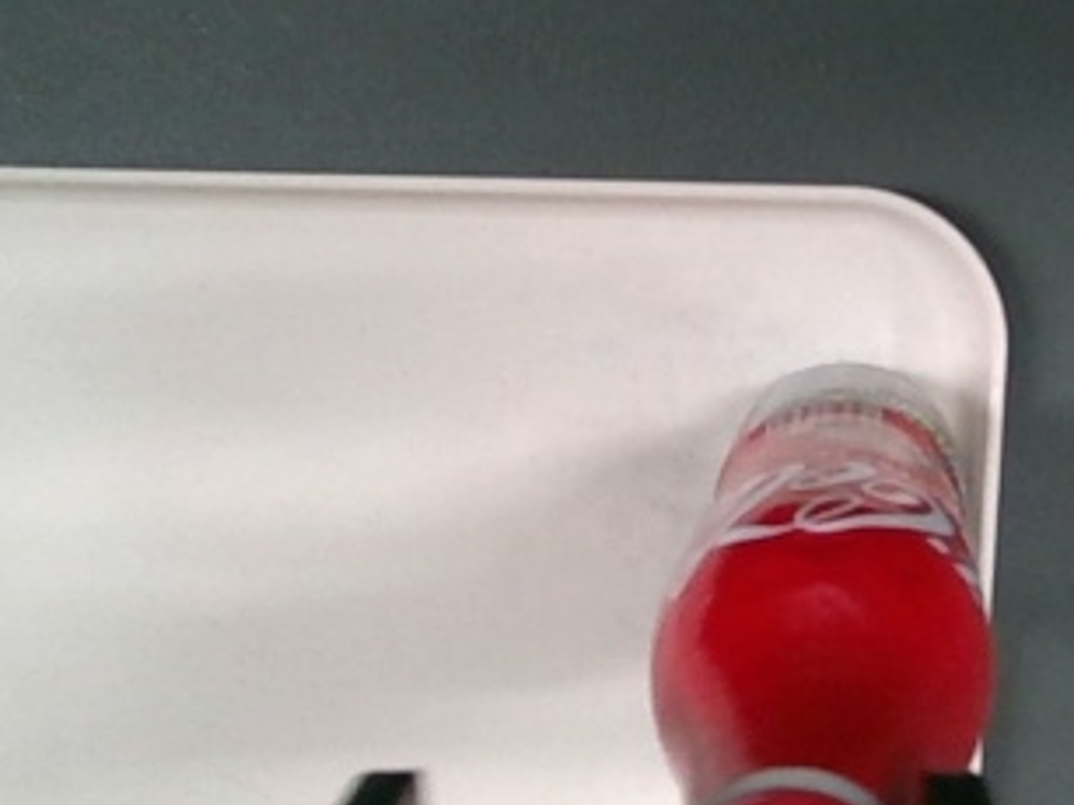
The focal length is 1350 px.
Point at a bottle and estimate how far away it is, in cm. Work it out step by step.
Pixel: (827, 642)
Opposite edges: (662, 738), (977, 738)
Span in pixels = 977 - 662 = 315 px
Real span ≈ 4.2 cm
Distance from the camera = focal length × real span / span in pixels = 1350 × 4.2 / 315 = 18.0 cm
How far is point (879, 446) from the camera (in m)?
0.241
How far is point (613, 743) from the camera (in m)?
0.327
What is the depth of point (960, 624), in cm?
18.8
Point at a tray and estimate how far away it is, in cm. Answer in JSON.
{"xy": [71, 519], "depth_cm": 32.5}
